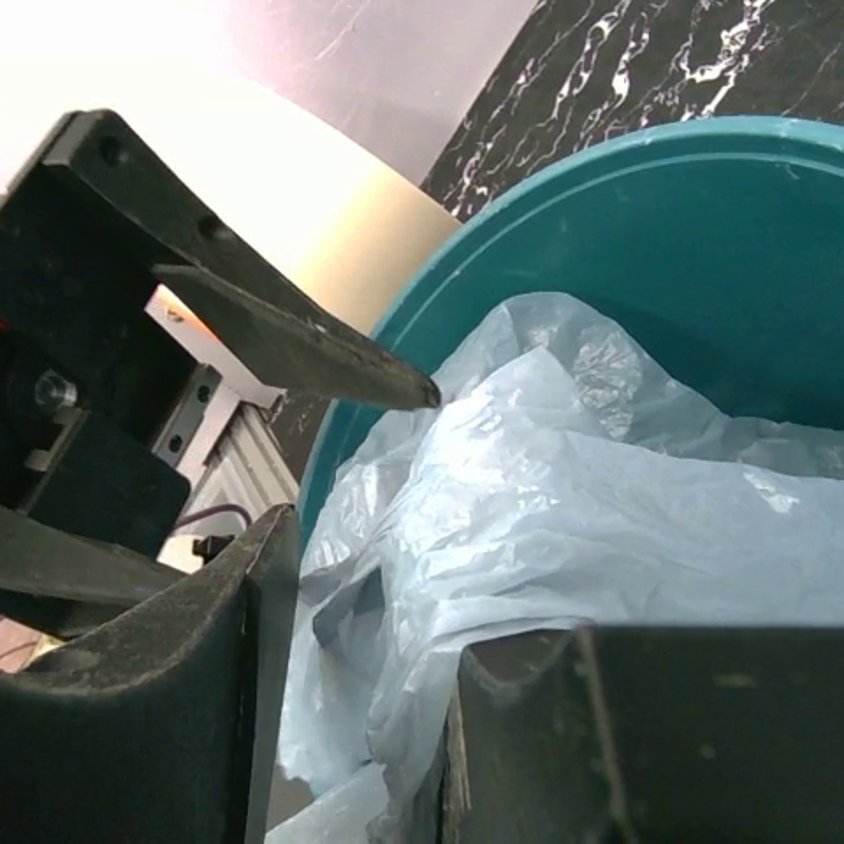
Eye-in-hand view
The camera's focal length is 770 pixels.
> Could you estimate how far the trash bin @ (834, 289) is from the fingertips of the gripper? Say it as you would aloud.
Seven inches.
